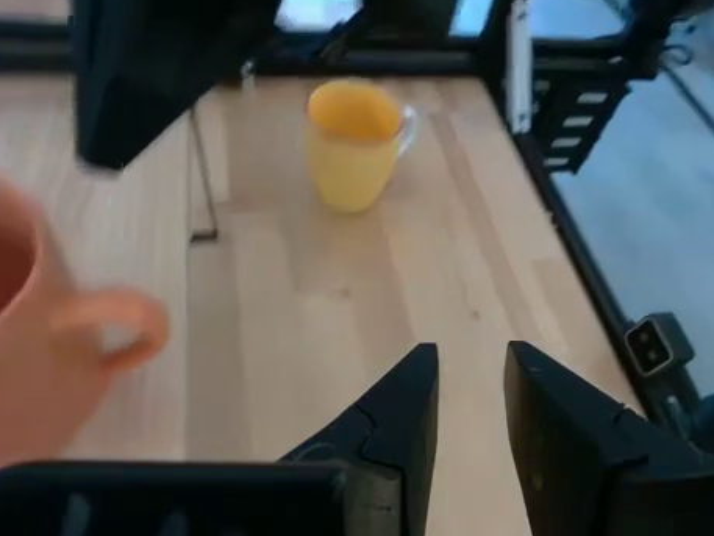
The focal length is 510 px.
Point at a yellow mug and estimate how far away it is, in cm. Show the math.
Pixel: (363, 125)
Edges: (317, 189), (380, 88)
Size in pixels = √((380 - 317)² + (189 - 88)²) = 119 px
Physical size ≈ 11.2 cm
Depth = focal length · physical size / size in pixels = 510 · 11.2 / 119 = 48.0 cm
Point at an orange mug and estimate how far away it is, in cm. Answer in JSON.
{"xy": [19, 364], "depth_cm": 16.9}
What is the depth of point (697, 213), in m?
1.938
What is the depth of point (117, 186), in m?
0.306
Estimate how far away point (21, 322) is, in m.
0.161
